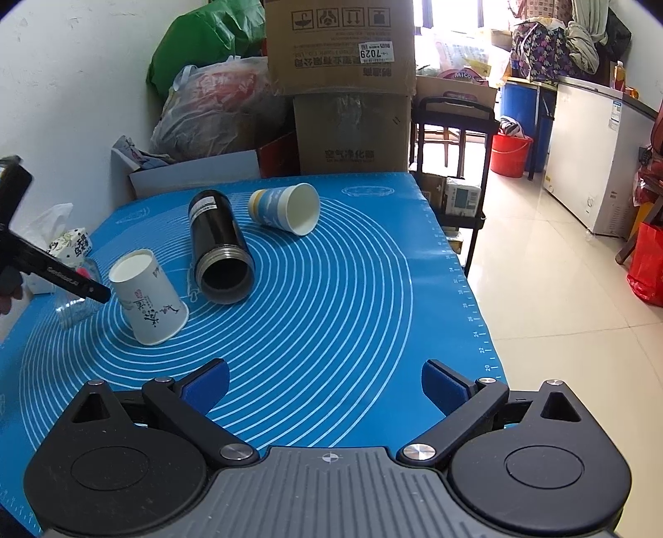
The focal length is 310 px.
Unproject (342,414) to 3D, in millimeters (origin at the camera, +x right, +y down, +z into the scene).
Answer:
(8, 90, 214)

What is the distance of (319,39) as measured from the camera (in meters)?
0.400

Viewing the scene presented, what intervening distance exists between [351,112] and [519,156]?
1.828 meters

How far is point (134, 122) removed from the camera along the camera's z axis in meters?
0.618

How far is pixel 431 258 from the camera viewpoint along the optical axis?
1.158ft

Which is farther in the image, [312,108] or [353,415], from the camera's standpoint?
[312,108]

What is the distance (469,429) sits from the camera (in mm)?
65

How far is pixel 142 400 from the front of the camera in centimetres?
7.9

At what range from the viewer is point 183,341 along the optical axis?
0.277 metres

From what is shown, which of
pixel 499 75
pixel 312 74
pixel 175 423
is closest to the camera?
pixel 175 423

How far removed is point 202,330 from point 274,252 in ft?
0.468

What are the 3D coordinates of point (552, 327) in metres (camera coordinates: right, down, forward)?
(0.731, 0.121, 0.833)

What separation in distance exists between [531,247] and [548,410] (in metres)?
1.411

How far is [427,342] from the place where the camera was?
0.846 feet

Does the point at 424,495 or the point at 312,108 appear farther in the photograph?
the point at 312,108

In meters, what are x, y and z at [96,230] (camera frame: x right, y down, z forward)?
(-0.517, -0.134, 0.529)

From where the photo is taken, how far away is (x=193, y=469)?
48mm

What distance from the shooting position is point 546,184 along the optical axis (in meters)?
1.662

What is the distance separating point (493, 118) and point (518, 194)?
4.505 feet

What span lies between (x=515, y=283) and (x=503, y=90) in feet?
5.682

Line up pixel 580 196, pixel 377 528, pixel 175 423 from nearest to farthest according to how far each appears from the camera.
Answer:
pixel 377 528 → pixel 175 423 → pixel 580 196

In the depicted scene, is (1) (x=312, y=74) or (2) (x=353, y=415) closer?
(2) (x=353, y=415)

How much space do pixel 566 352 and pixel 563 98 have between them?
1645 mm
